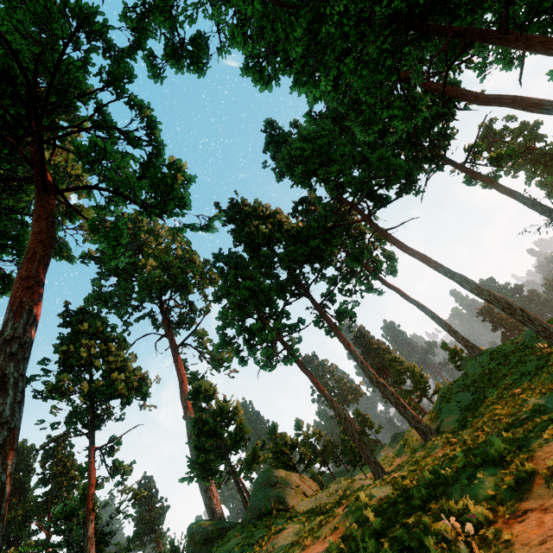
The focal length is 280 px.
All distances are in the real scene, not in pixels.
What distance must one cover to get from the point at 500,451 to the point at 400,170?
1748 centimetres

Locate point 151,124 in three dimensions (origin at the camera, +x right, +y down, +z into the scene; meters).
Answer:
(-5.80, -7.04, 12.84)

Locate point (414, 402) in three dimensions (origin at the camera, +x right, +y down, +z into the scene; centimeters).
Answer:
(2688, 2452, 5394)

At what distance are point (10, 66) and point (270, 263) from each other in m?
18.6

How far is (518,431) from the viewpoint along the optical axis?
10508 millimetres

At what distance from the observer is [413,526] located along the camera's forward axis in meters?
7.36

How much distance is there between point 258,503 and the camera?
2078cm

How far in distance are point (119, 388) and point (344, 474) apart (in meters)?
40.7

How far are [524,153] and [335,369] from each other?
2412 inches

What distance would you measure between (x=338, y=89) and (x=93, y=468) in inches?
1297

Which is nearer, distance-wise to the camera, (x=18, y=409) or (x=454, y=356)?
(x=18, y=409)

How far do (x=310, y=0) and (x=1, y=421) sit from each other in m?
12.2

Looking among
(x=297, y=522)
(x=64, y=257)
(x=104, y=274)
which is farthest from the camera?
(x=104, y=274)

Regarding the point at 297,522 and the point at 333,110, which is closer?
the point at 297,522

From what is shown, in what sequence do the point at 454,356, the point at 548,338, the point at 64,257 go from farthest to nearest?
the point at 454,356, the point at 64,257, the point at 548,338

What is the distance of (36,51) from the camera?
11.2m

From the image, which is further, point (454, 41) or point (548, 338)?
point (548, 338)

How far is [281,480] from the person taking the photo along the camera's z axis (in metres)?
21.8

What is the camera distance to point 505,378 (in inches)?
678

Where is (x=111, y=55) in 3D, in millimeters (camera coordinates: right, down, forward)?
(-6167, -8271, 10359)

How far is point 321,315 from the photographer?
25078 mm

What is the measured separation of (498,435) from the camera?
431 inches

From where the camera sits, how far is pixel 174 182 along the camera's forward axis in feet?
30.9
